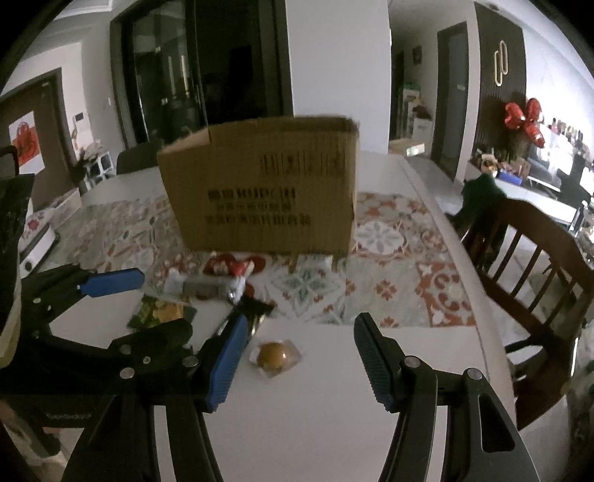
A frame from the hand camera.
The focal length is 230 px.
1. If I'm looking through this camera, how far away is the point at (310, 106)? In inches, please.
46.0 in
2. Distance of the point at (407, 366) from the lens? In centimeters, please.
7.2 cm
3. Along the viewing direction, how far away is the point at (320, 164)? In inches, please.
8.0 in
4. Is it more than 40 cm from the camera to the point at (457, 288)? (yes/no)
no
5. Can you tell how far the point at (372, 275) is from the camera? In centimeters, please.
25.7 cm
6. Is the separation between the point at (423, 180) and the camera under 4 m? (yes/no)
yes
